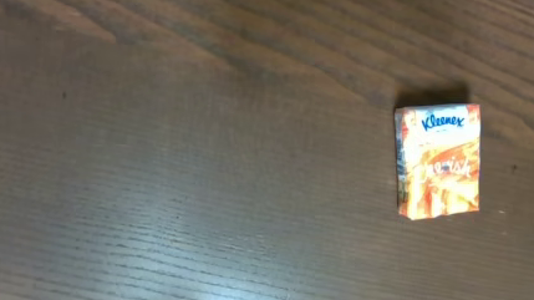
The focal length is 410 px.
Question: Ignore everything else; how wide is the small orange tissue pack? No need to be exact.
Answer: 6 cm

